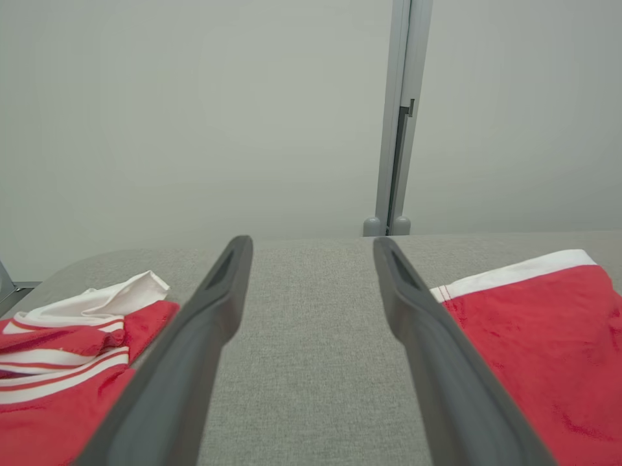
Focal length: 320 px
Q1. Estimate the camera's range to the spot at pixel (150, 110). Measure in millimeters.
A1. Its depth is about 620 mm.

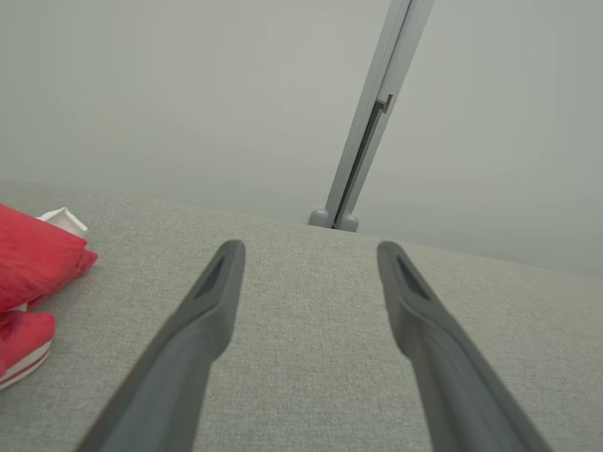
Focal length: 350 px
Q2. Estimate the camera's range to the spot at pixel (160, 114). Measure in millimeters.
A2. Its depth is about 643 mm.

